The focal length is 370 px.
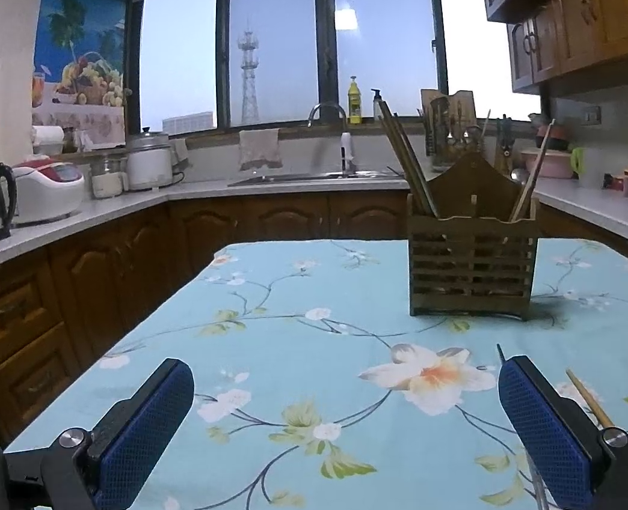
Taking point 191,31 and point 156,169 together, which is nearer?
point 156,169

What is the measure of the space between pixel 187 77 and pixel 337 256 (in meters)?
2.00

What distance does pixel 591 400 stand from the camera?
8.59 inches

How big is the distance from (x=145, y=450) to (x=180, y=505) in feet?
0.48

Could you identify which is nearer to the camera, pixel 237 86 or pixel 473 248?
pixel 473 248

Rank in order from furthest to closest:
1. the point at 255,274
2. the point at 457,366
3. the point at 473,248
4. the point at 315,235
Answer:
the point at 315,235, the point at 255,274, the point at 473,248, the point at 457,366

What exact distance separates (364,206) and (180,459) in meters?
1.27

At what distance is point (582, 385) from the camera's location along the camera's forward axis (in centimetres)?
23.9

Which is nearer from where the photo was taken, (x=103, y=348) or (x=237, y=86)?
(x=103, y=348)

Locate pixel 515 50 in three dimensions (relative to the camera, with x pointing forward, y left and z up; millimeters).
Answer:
(1554, -1053, 1103)

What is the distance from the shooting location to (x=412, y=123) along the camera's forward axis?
180.6 cm

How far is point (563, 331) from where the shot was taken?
326 mm

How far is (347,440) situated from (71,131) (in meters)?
1.94

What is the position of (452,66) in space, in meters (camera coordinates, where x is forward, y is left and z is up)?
(1.818, -0.772, 1.082)

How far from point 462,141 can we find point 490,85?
57.4 cm

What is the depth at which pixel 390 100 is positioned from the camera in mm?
1939

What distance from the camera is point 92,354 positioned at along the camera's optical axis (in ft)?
3.42

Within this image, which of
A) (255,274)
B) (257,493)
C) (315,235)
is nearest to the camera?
(257,493)

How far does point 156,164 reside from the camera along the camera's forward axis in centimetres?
177.3

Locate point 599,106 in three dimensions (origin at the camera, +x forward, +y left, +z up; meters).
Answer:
(1.240, -1.305, 0.696)

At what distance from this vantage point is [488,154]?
170.7cm

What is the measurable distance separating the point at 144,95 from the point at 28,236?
5.527 feet

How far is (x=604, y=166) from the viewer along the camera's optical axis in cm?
107.0
